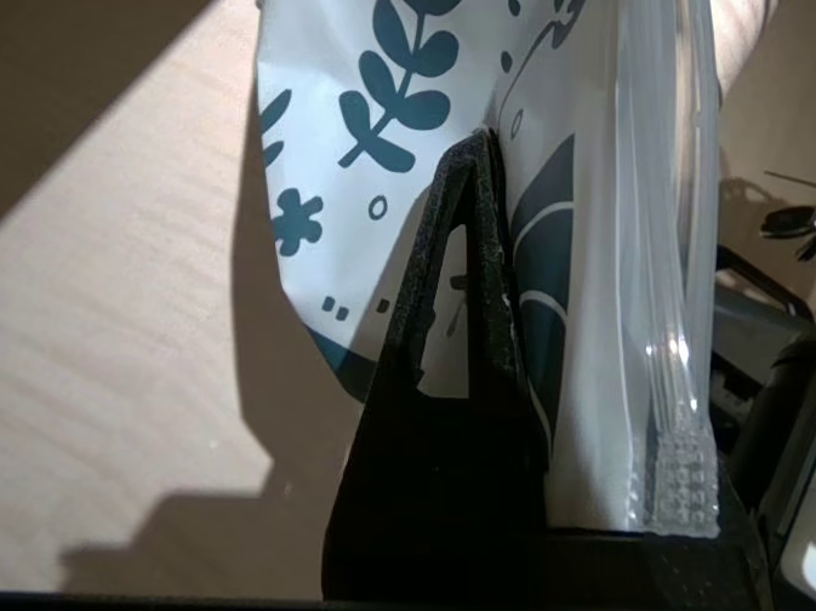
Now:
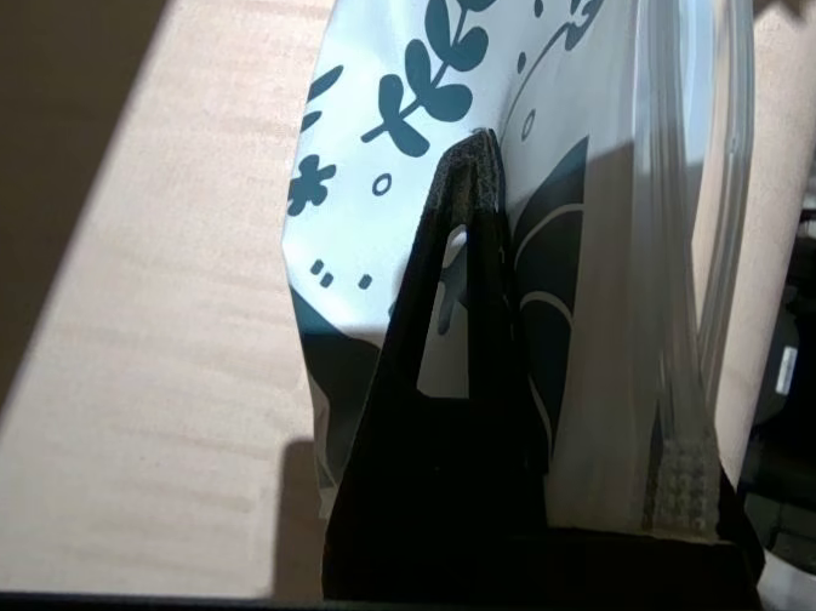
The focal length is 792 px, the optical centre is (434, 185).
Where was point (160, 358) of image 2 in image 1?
[243, 108]
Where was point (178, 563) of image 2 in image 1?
[214, 243]
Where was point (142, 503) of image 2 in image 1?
[200, 197]
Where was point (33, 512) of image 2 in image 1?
[116, 176]
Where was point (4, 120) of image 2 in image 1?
out of view
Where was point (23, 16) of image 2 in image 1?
out of view
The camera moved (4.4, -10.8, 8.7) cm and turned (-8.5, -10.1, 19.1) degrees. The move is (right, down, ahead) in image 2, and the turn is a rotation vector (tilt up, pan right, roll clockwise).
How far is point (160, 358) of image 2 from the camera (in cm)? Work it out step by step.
Same point in image 1: (243, 108)
Lens distortion: small
Without the rotation = (243, 108) rotated by (8.5, 10.1, -19.1) degrees = (348, 37)
Parallax in y = 37 - 358 = -321 px
Pixels from centre = 37 - 185 = -148 px
Depth = (focal length · move down - pixels from centre · move ahead) / parallax = (792 · (-10.8) - (-148) · 8.7) / (-321) = (-8553.6 - (-1287.6)) / (-321) = -7266 / (-321) = 22.6 cm
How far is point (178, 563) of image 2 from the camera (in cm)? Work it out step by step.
Same point in image 1: (214, 243)
Lens distortion: small
Without the rotation = (214, 243) rotated by (8.5, 10.1, -19.1) degrees = (368, 171)
Parallax in y = 171 - 563 = -392 px
Pixels from centre = 171 - 185 = -14 px
Depth = (focal length · move down - pixels from centre · move ahead) / parallax = (792 · (-10.8) - (-14) · 8.7) / (-392) = (-8553.6 - (-121.8)) / (-392) = -8431.8 / (-392) = 21.5 cm
